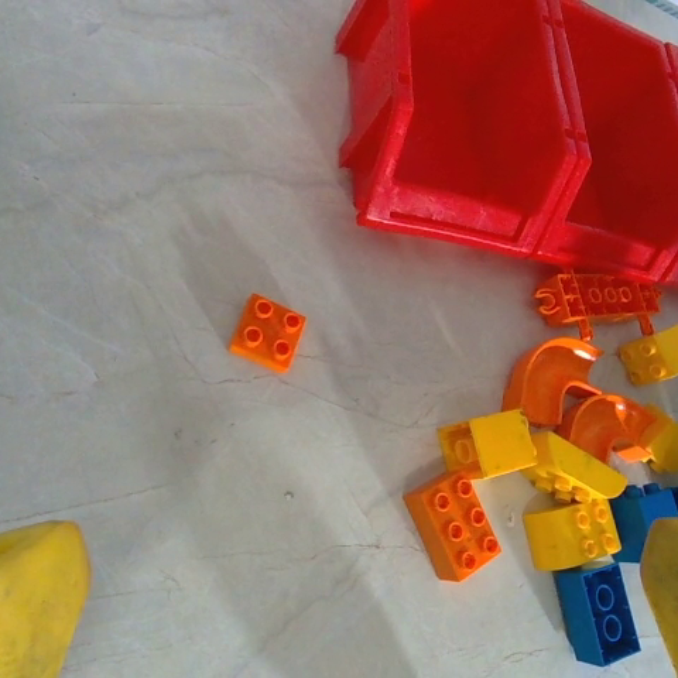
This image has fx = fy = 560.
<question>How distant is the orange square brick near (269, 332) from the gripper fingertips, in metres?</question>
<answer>Looks like 0.20 meters.</answer>
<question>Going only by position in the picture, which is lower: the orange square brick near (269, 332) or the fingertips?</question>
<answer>In the picture, the fingertips appear lower than the orange square brick near (269, 332).</answer>
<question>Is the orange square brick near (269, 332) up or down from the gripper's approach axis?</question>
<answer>It's down.</answer>
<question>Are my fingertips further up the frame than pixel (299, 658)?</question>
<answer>Yes.</answer>
